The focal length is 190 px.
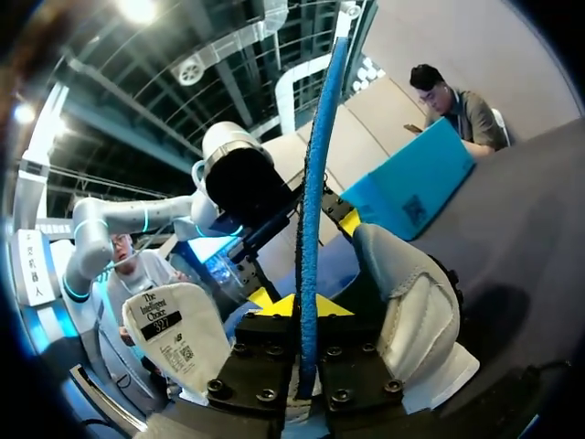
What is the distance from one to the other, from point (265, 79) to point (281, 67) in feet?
2.13

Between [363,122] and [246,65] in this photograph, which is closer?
[363,122]

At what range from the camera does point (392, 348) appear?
0.229ft

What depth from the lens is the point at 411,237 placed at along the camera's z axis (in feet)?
0.99

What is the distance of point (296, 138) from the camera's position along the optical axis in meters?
2.19

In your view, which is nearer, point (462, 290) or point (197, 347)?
point (197, 347)

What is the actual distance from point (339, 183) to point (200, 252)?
5.694 feet

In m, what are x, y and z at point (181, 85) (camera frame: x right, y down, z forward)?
(-3.005, -3.380, 3.000)

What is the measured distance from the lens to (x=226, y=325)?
2.170ft

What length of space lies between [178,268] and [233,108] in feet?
16.48

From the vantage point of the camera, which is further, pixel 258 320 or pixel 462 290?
pixel 462 290

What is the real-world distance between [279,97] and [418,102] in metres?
4.20

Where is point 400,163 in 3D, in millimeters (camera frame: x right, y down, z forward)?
(171, -111, 303)

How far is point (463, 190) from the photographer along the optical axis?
0.932 feet

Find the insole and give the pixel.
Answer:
[310, 210]

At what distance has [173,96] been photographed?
3.11m

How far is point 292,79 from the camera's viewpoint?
14.008ft

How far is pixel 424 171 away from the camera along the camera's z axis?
307 millimetres
